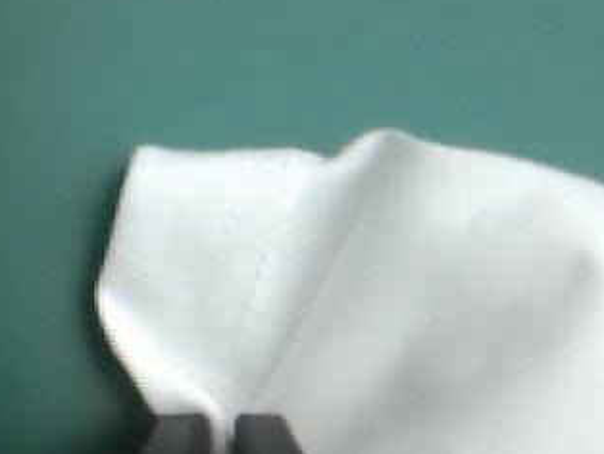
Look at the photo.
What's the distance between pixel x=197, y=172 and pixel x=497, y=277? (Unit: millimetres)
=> Around 47 millimetres.
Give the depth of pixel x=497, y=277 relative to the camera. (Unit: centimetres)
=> Around 14.2 centimetres.
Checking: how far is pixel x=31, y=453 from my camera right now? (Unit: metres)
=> Around 0.119 metres.
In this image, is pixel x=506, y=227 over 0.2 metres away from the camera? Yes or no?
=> No.
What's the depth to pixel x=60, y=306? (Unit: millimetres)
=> Around 123 millimetres.
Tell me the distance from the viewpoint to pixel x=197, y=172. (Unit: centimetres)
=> Around 13.1 centimetres.
